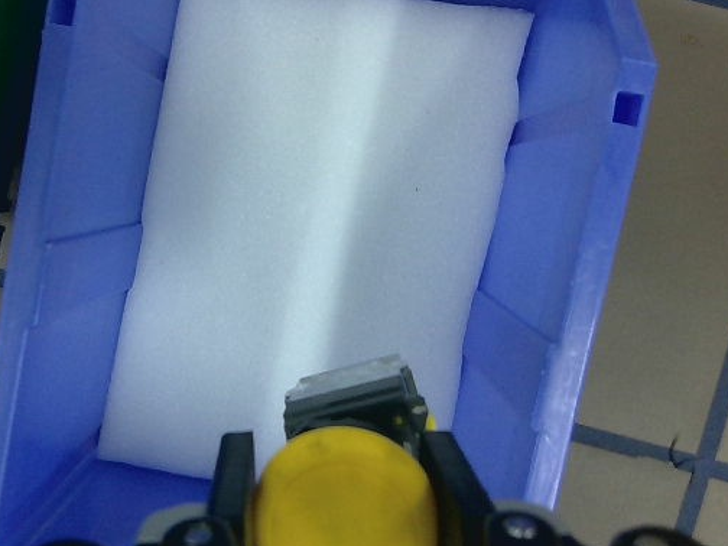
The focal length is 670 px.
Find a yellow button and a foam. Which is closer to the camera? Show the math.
Yellow button: pixel (344, 497), depth ≈ 14.0 cm
Foam: pixel (337, 114), depth ≈ 31.1 cm
Comparison: 14.0 < 31.1
Answer: yellow button
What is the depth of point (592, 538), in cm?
34.9
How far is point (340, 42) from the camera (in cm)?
31.0
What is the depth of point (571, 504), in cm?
34.9
